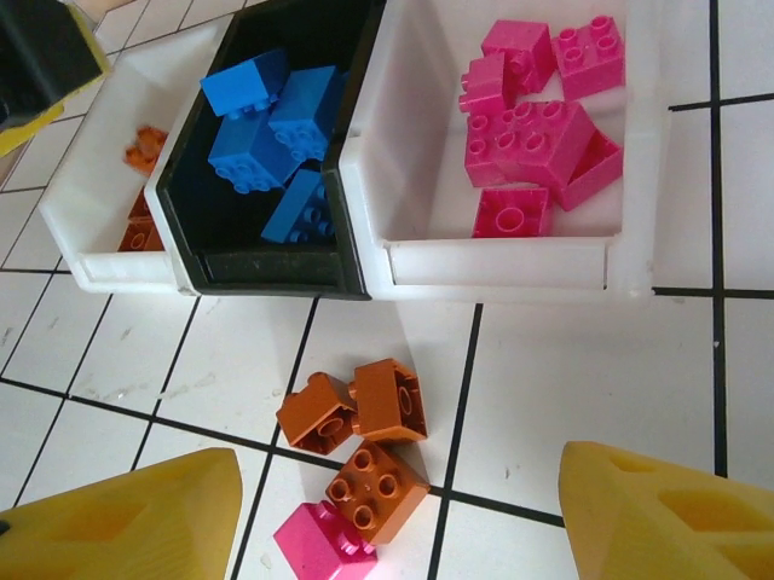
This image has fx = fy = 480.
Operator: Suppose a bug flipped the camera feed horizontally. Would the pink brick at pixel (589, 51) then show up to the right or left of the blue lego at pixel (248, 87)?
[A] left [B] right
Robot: A
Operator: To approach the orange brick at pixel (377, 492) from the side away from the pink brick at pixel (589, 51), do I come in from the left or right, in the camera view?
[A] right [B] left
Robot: B
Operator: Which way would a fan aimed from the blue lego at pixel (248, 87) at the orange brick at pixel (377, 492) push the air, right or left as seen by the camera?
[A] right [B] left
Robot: A
